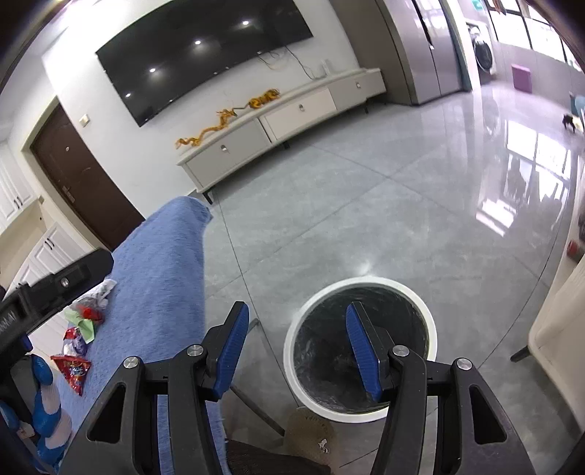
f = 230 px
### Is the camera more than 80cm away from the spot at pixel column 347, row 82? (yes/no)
Yes

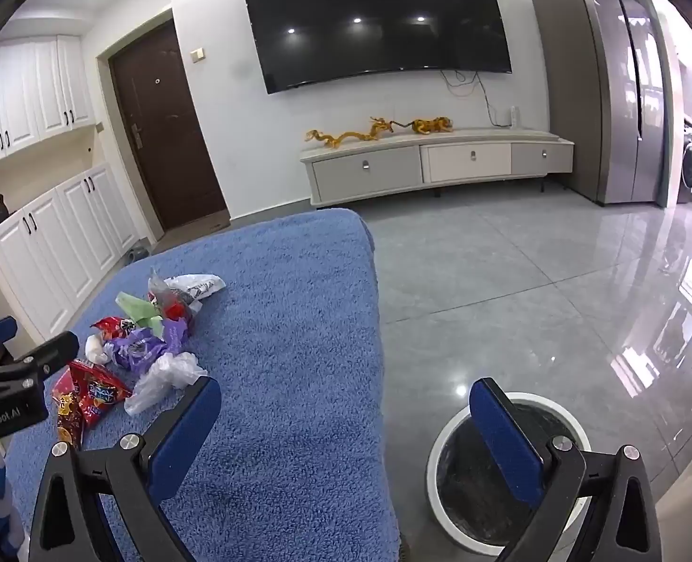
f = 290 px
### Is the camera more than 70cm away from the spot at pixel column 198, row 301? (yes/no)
No

